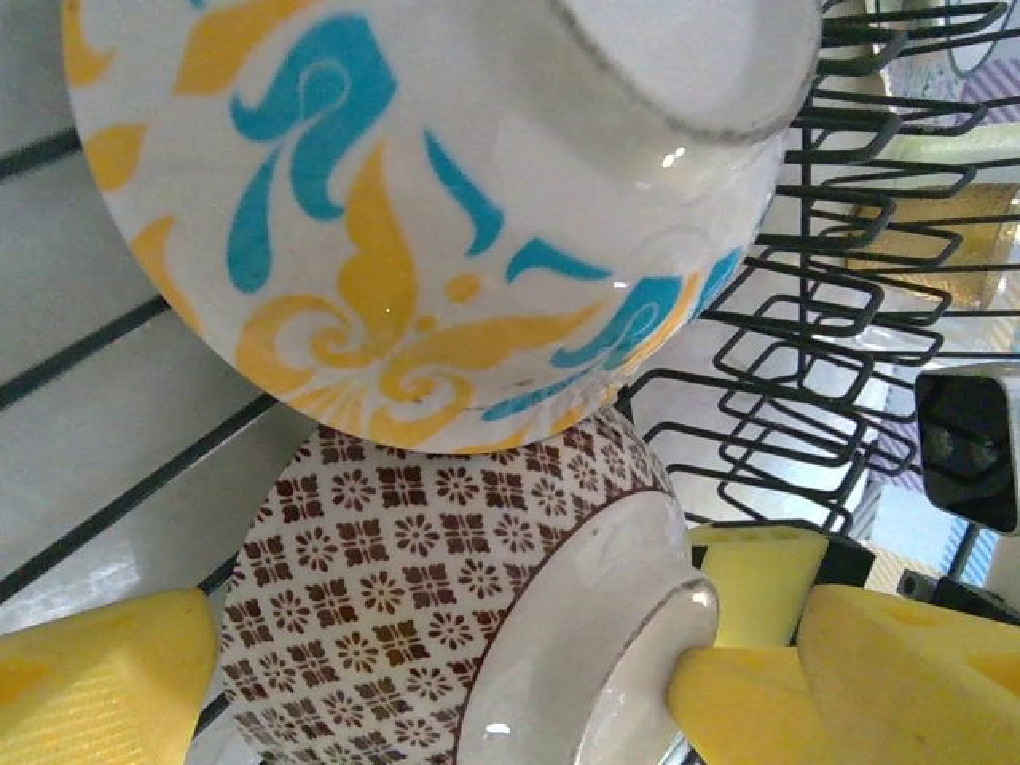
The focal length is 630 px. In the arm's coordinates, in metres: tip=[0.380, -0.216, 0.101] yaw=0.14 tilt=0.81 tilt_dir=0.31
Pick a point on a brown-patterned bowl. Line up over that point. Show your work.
Brown-patterned bowl: at (486, 609)
Where the gripper would land: (506, 621)
Error right in the picture: about -0.002 m
Error up in the picture: about 0.002 m
Picture right, in the arm's axes = (cos(yaw), sin(yaw)) = (cos(0.14), sin(0.14)) = (0.990, 0.140)
Picture up, in the arm's axes = (-sin(yaw), cos(yaw)) = (-0.140, 0.990)
Move = error right * picture right + error up * picture up = -0.002 * (0.990, 0.140) + 0.002 * (-0.140, 0.990) = (-0.002, 0.002) m
Target = tip + move = (0.380, -0.216) + (-0.002, 0.002) = (0.378, -0.214) m
Distance to move = sqrt((-0.002)^2 + 0.002^2) = 0.003 m
Lined up before the move (within 0.02 m)? 0.003 < 0.02, so yes
